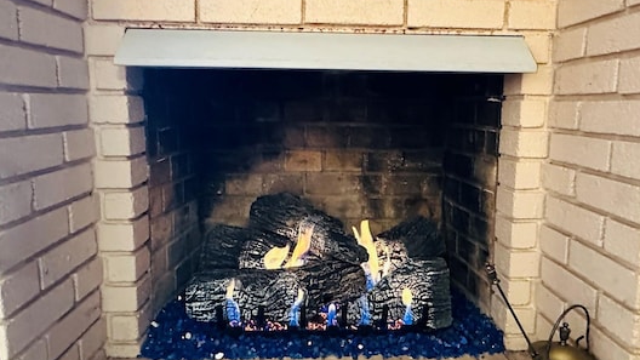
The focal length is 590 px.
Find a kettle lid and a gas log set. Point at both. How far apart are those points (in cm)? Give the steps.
Kettle lid: at (565, 358), depth ≈ 99.5 cm
Gas log set: at (319, 273), depth ≈ 131.9 cm
Offset in the image plane ≈ 43.3 cm
Depth offset = 131.9 - 99.5 = 32.4 cm
Total distance = √(offset in the image plane² + depth offset²) = √(43.3² + 32.4²) = 54.1 cm
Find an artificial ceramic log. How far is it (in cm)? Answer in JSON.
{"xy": [303, 221], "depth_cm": 144.7}
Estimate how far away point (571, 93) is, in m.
1.115
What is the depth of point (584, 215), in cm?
106.6
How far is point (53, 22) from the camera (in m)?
1.029
